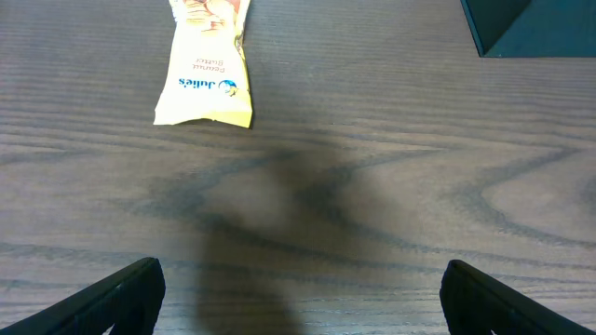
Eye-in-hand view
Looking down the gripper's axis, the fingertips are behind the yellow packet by 137 millimetres.
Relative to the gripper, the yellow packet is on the left.
